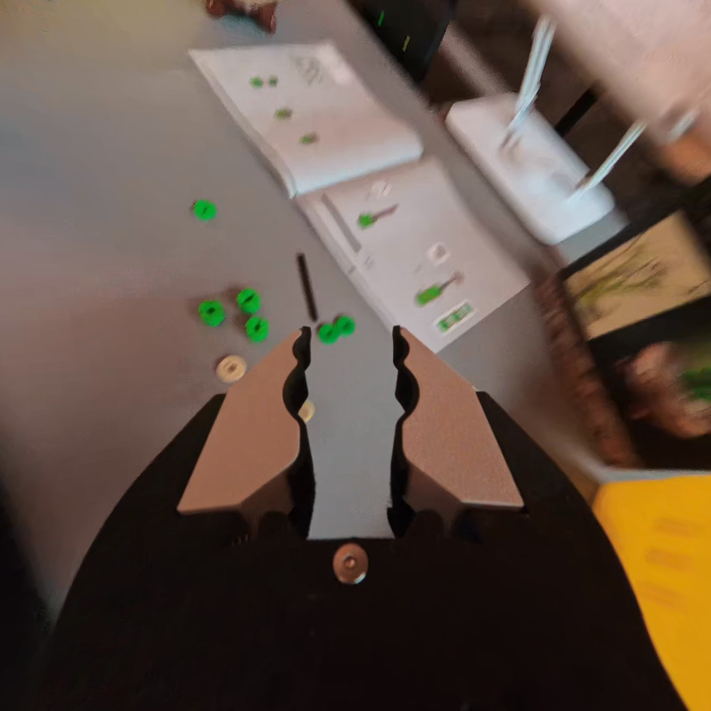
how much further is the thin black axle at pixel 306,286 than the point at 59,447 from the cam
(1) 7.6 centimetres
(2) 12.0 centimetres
(1)
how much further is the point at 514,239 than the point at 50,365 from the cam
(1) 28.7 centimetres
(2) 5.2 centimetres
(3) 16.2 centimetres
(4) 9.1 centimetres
(3)
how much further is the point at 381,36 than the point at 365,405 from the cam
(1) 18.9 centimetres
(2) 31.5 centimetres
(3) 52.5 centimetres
(1)
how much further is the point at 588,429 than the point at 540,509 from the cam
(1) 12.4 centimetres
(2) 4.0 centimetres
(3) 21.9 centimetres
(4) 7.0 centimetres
(3)
